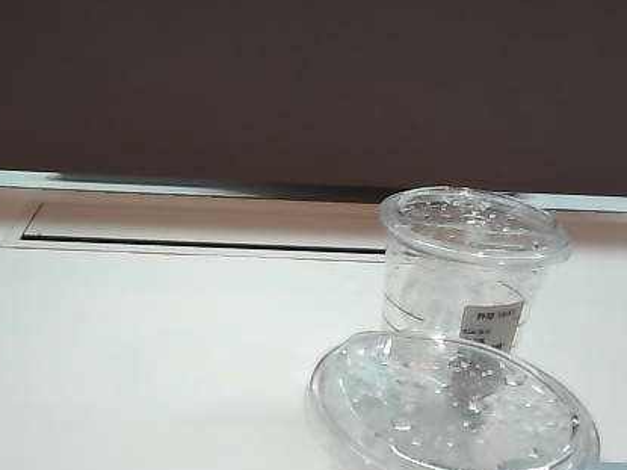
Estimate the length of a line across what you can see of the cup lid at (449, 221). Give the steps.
Real size: about 9.5 cm
Edge pixels: (379, 210), (568, 242)
Apparent size = sqrt((568 - 379)^2 + (242 - 210)^2) = 192 px
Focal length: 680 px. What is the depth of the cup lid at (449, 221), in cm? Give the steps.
Depth = focal length * real size / apparent size = 680 * 9.5 / 192 = 33.6 cm
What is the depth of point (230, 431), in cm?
38.6
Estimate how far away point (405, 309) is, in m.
0.37
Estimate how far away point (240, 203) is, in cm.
72.7
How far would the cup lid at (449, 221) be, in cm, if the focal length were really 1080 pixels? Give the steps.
Depth = focal length * real size / apparent size = 1080 * 9.5 / 192 = 53.4 cm
